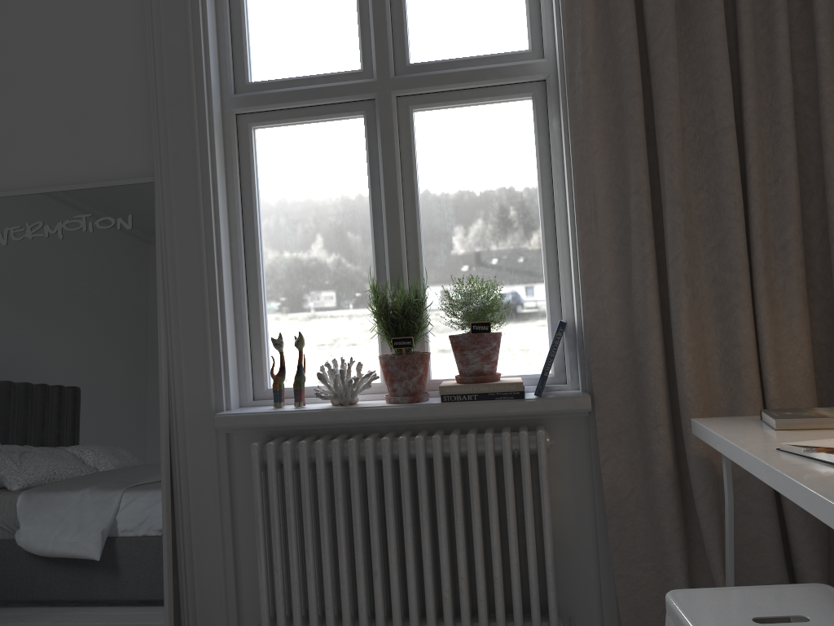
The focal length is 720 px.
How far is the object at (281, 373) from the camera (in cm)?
219.0
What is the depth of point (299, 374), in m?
2.136
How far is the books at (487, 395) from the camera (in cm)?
209.0
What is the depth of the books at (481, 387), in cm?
208.5
